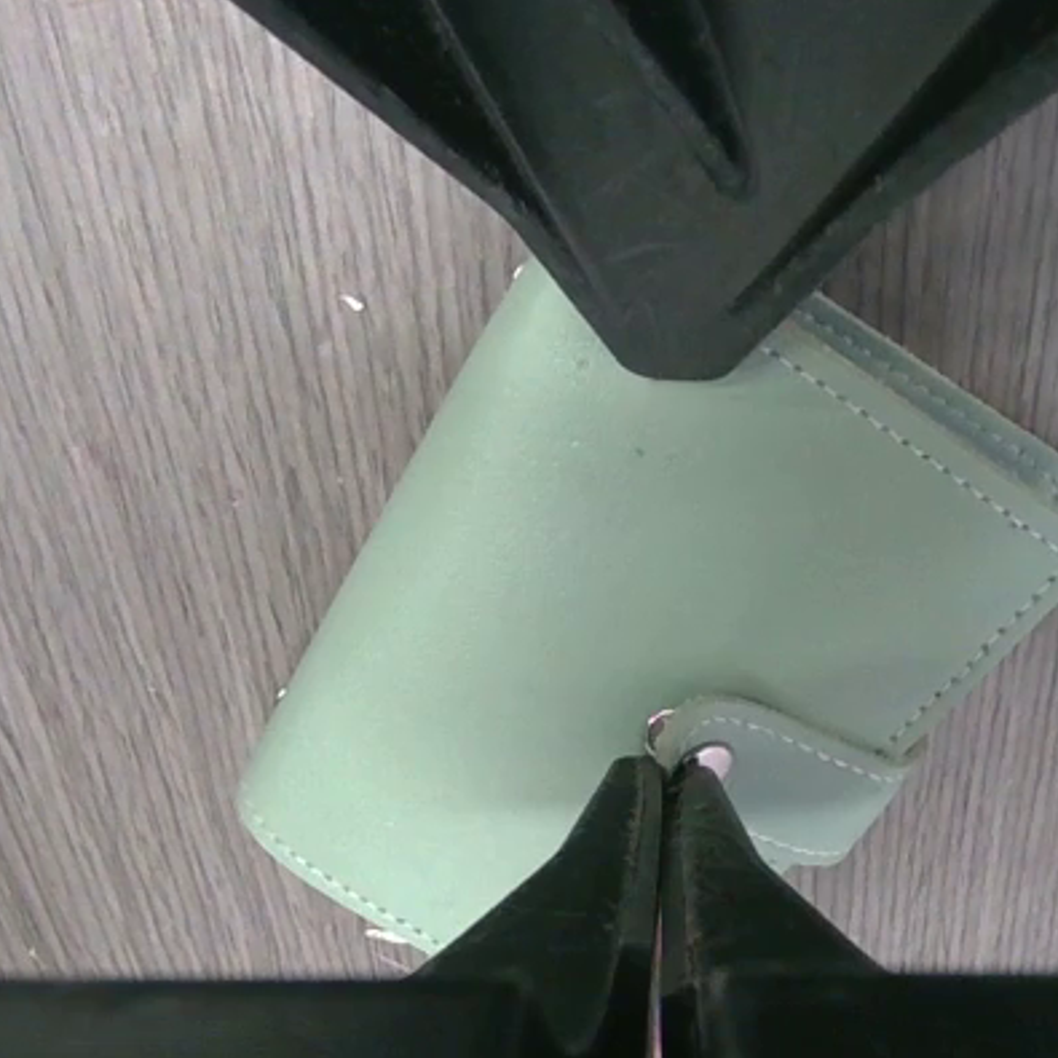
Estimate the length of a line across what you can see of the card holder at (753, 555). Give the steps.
Real size: about 7.6 cm
Edge pixels: (398, 485), (893, 795)
Size in pixels = sqrt((893 - 398)^2 + (795 - 485)^2) = 584 px
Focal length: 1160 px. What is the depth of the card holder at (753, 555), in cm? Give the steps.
Distance from the camera = focal length * real size / size in pixels = 1160 * 7.6 / 584 = 15.1 cm
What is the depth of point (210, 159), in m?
0.14
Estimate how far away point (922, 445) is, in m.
0.13
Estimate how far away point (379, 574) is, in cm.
14.8
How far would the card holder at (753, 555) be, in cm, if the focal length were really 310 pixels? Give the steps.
Distance from the camera = focal length * real size / size in pixels = 310 * 7.6 / 584 = 4.0 cm
